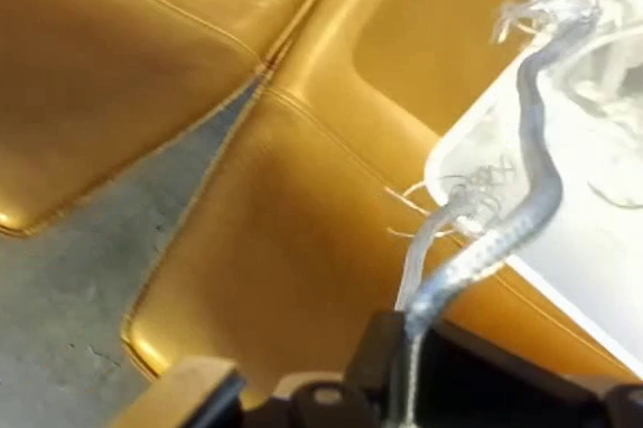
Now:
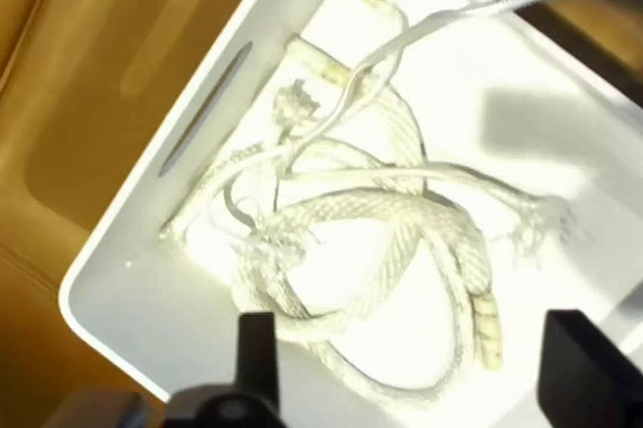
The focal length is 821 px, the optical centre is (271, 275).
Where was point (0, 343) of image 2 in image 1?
[325, 216]
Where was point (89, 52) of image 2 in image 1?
out of view
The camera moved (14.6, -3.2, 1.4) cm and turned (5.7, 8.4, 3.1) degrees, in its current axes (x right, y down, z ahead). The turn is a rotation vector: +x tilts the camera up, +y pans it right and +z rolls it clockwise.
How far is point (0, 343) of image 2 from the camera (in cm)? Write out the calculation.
Same point in image 1: (325, 216)
Lens distortion: small
With the camera's turn undone = (325, 216) rotated by (-5.7, -8.4, -3.1) degrees = (203, 298)
Parallax in x = 203 - 0 = 203 px
Pixels from centre = 203 - 271 = -68 px
Depth = (focal length · move right - pixels from centre · move ahead) / parallax = (821 · 14.6 - (-68) · 1.4) / 203 = (11986.6 - (-95.2)) / 203 = 12081.8 / 203 = 59.5 cm
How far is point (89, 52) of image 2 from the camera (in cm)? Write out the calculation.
Same point in image 1: out of view, so can't triangulate
Estimated depth ≈ 57.2 cm
